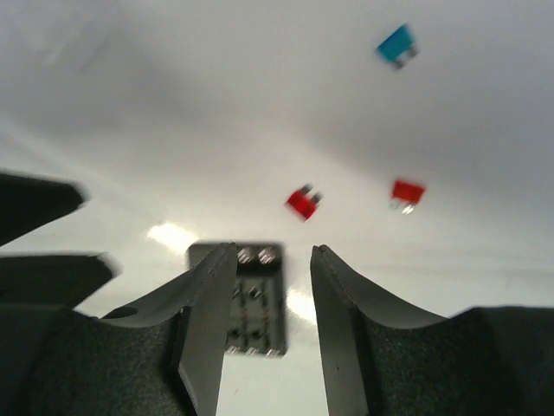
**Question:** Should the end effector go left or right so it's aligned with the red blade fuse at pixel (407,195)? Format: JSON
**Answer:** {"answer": "right"}

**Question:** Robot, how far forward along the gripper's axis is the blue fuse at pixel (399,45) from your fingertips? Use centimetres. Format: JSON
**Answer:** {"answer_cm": 12.0}

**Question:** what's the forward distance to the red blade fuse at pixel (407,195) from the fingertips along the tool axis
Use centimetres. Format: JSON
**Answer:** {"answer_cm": 6.3}

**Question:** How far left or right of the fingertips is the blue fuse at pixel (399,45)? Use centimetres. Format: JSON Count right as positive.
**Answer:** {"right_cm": 7.6}

